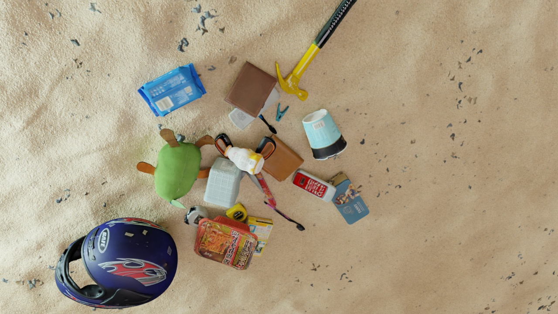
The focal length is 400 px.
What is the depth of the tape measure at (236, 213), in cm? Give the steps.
Opposite edges: (227, 217), (244, 206)
Actual span across the line of sight ≈ 6.2 cm
Span in pixels = √((244 − 227)² + (217 − 206)²) = 20 px
Distance = focal length × actual span / span in pixels = 400 × 6.2 / 20 = 124.0 cm
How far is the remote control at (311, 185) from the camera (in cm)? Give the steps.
Opposite edges: (294, 175), (333, 196)
Actual span across the line of sight ≈ 13.8 cm
Span in pixels = √((333 − 294)² + (196 − 175)²) = 44 px
Distance = focal length × actual span / span in pixels = 400 × 13.8 / 44 = 125.5 cm
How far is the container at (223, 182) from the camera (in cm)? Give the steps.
Opposite edges: (230, 160), (217, 205)
Actual span across the line of sight ≈ 13.4 cm
Span in pixels = √((230 − 217)² + (205 − 160)²) = 47 px
Distance = focal length × actual span / span in pixels = 400 × 13.4 / 47 = 114.0 cm
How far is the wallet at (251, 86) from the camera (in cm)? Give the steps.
Opposite edges: (262, 69), (239, 109)
Actual span across the line of sight ≈ 12.1 cm
Span in pixels = √((262 − 239)² + (109 − 69)²) = 46 px
Distance = focal length × actual span / span in pixels = 400 × 12.1 / 46 = 105.2 cm
